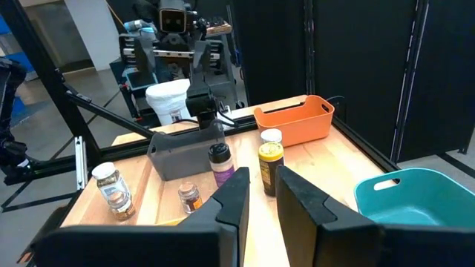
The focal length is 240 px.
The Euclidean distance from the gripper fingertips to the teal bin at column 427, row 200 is 16 inches.
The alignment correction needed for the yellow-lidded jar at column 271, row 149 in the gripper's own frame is 2 inches right and 5 inches down.
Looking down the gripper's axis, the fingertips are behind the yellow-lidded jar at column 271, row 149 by 13 inches.
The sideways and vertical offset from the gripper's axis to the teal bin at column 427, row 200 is 12 inches right and 7 inches down.
